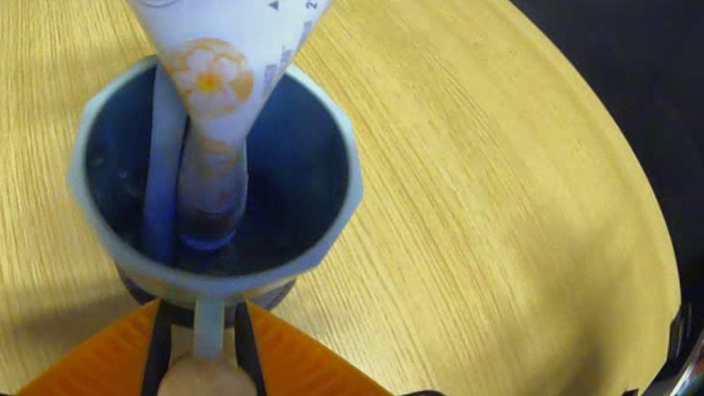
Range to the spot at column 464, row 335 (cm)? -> 27.6 centimeters
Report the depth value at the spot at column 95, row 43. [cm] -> 25.7 centimeters
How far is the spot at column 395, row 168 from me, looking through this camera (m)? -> 0.309 meters
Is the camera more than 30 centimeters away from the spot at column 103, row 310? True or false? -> False
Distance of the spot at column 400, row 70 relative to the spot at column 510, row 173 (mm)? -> 156 millimeters
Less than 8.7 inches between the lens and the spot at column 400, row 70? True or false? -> False
